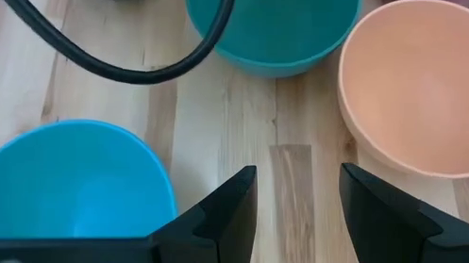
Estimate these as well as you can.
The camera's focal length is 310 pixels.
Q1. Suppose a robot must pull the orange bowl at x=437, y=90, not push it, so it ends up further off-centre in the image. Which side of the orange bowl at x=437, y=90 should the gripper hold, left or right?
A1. Right.

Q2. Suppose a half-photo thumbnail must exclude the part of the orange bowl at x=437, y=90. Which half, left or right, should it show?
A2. Left.

